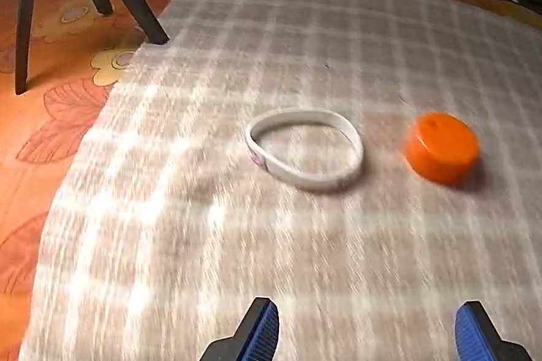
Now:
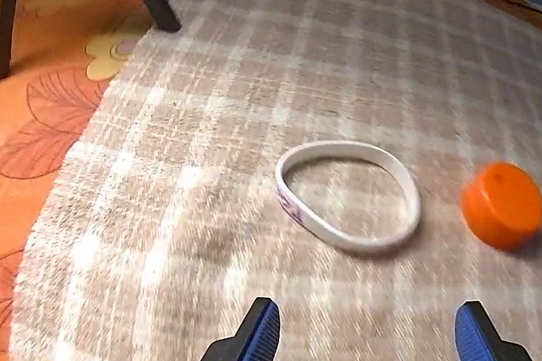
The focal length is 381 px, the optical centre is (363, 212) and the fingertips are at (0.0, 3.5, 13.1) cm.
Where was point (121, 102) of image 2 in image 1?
[124, 98]
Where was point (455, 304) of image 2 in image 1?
[400, 227]
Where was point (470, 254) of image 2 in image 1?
[413, 189]
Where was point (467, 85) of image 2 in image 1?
[412, 61]
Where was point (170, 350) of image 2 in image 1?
[164, 268]
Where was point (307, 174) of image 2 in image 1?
[272, 136]
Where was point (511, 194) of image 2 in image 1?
[445, 136]
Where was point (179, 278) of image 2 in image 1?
[172, 214]
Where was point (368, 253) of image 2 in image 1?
[322, 189]
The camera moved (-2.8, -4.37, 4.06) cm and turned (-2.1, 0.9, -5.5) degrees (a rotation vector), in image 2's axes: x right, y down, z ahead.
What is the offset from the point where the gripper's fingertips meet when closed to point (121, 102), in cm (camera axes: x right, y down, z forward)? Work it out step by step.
Same point in image 1: (124, 98)
Lens distortion: too large to triangulate
Estimated depth ≈ 18.0 cm
Right of the camera ≈ -13.9 cm
Down from the camera ≈ -6.3 cm
From the fingertips = (right, down, depth) - fingertips = (-13.9, -6.3, 18.0) - (0.0, 3.5, 13.1) = (-13.9, -9.8, 4.9) cm
If I closed now, would that point be between the fingertips? no
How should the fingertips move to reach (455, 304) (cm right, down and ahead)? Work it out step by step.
Same point in image 1: (400, 227)
Lens distortion: small
Without the rotation = (400, 227) rotated by (2.1, -0.9, 5.5) degrees = (393, 216)
Parallax in y = 216 - 304 = -88 px
Pixels from centre = 216 - 212 = 4 px
Depth = (focal length × move down - pixels from centre × move ahead) / parallax = (381 × (-4.37) - 4 × 4.06) / (-88) = (-1664.97 - 16.24) / (-88) = -1681.21 / (-88) = 19.1 cm
Right of the camera ≈ 4.8 cm
Down from the camera ≈ 4.8 cm
From the fingertips = (right, down, depth) - fingertips = (4.8, 4.8, 19.1) - (0.0, 3.5, 13.1) = (4.8, 1.3, 6.0) cm
If I closed now, would that point be between the fingertips? no
